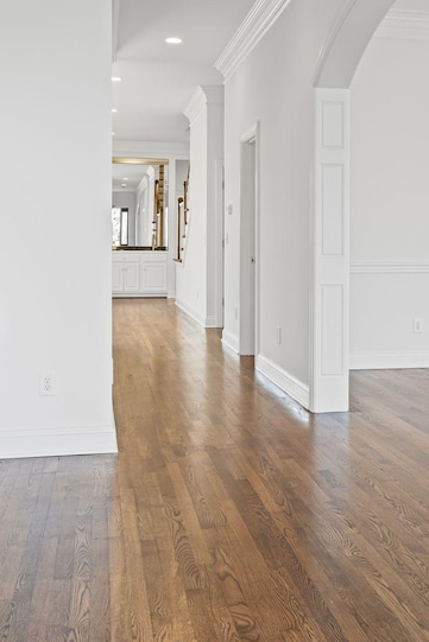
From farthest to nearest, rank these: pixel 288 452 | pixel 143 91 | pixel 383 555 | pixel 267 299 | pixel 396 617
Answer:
pixel 143 91 > pixel 267 299 > pixel 288 452 > pixel 383 555 > pixel 396 617

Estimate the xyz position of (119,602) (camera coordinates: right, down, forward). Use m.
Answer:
(-0.28, 0.83, 2.43)

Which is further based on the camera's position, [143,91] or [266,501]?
[143,91]

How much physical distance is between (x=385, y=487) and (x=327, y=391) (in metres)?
1.59

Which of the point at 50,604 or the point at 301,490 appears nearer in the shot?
the point at 50,604

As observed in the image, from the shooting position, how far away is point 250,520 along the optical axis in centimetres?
311

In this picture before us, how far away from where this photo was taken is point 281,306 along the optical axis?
6.00 metres

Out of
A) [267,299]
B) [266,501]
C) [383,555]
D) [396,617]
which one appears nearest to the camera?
[396,617]

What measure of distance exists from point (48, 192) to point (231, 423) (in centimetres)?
174

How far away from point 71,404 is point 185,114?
25.9ft

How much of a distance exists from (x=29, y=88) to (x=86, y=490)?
1967mm

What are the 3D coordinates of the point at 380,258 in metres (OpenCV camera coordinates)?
(1.38, -0.52, 6.58)

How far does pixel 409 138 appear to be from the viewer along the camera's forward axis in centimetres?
651

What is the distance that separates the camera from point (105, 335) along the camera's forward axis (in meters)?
4.15

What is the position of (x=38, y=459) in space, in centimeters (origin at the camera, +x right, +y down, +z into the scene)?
(-87, 69, 408)

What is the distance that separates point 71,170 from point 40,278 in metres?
0.56

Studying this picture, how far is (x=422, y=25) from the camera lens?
6380 mm

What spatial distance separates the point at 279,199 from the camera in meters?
5.98

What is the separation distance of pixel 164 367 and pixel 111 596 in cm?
449

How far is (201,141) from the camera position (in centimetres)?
990

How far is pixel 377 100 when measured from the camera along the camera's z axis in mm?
6419

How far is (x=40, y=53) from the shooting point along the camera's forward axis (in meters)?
3.98

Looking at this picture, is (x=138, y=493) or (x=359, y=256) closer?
(x=138, y=493)
